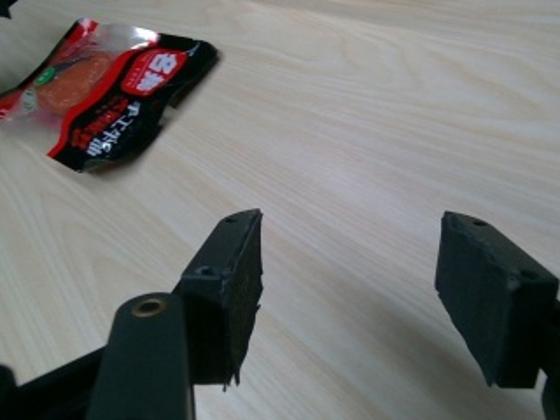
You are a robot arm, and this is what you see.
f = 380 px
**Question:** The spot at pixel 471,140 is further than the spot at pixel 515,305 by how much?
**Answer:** 9.1 centimeters

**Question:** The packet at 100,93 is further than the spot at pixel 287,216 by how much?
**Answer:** 9.2 centimeters

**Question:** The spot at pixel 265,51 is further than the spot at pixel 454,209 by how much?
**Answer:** 10.0 centimeters

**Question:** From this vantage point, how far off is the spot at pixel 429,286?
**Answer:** 13.4 centimeters

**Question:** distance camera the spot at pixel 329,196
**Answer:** 17.0 centimeters

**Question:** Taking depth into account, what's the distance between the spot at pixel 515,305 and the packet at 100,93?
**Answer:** 27.5 centimeters

